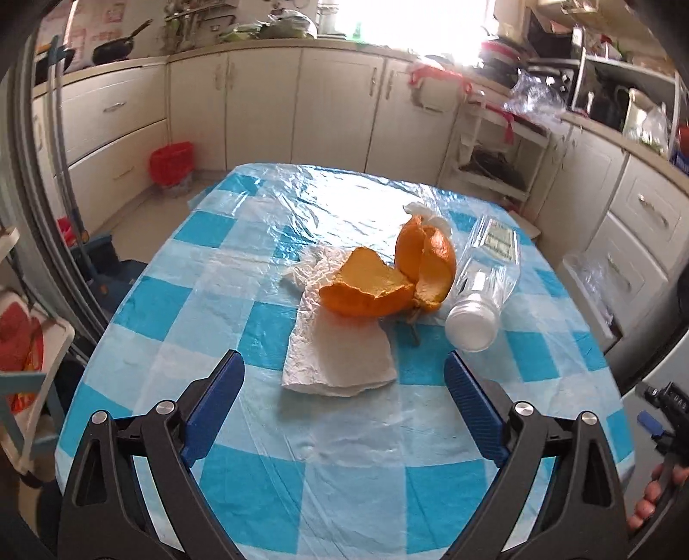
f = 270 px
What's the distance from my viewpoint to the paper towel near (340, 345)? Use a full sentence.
The paper towel near (340, 345) appears at a camera distance of 6.4 inches.

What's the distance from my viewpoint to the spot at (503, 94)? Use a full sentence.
The spot at (503, 94) appears at a camera distance of 31.9 inches.

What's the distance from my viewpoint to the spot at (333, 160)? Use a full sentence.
The spot at (333, 160) appears at a camera distance of 45.9 inches.

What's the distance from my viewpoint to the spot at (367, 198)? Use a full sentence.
The spot at (367, 198) appears at a camera distance of 13.7 inches.

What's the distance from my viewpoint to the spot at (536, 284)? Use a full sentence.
The spot at (536, 284) appears at a camera distance of 10.5 inches.

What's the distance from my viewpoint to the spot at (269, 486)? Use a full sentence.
The spot at (269, 486) appears at a camera distance of 4.0 inches.

